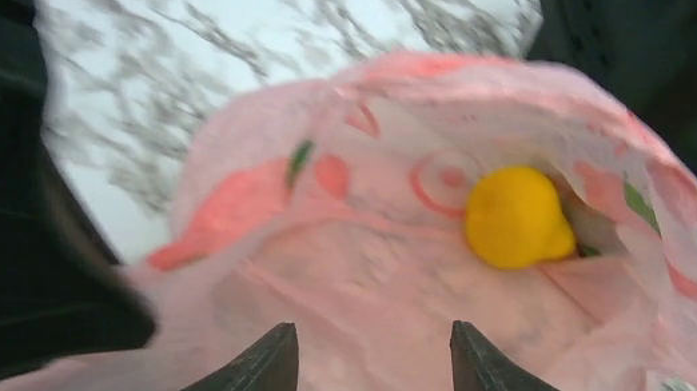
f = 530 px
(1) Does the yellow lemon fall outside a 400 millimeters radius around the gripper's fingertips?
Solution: No.
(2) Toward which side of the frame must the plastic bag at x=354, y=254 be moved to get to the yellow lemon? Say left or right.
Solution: Right.
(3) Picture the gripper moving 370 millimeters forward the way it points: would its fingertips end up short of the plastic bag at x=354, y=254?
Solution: No.
